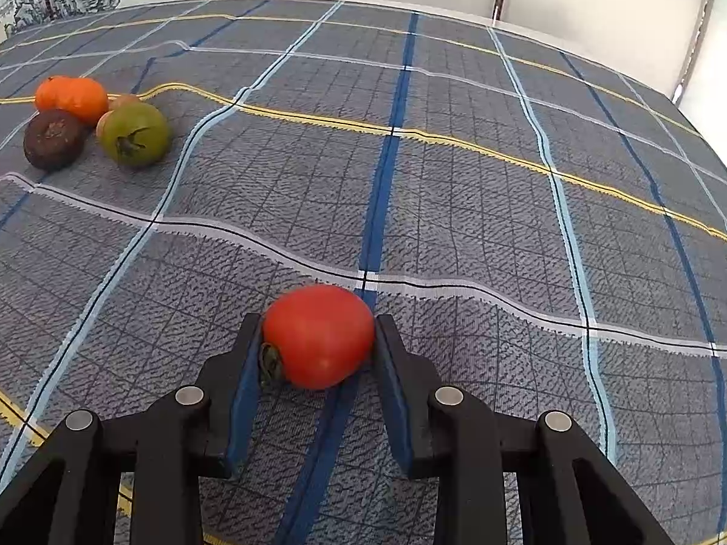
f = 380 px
Query: Let me check the distance from the red tomato @ <320, 330> to the dark brown fruit @ <53, 135>.
a. 368mm
b. 206mm
c. 64mm
d. 115mm
Result: b. 206mm
Query: What does the red tomato @ <320, 330> measure across?
a. 14mm
b. 66mm
c. 30mm
d. 6mm
Result: c. 30mm
Query: closer to camera: the dark brown fruit @ <53, 135> or the red tomato @ <320, 330>?
a. the red tomato
b. the dark brown fruit
Result: a. the red tomato
